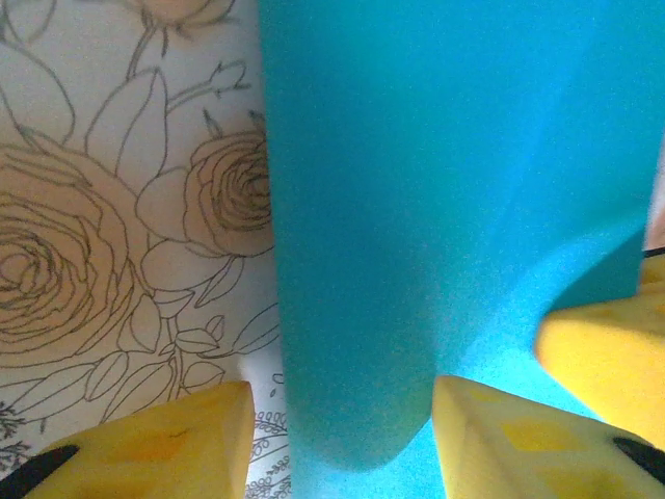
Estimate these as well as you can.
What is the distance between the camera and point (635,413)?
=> 8.9 cm
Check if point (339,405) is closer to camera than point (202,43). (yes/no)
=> no
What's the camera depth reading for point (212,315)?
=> 8.7 cm
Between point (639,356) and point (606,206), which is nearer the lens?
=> point (639,356)
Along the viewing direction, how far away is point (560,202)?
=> 10.6 cm
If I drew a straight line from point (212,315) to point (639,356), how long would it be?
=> 9.3 cm
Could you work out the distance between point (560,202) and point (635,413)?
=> 5.2 cm
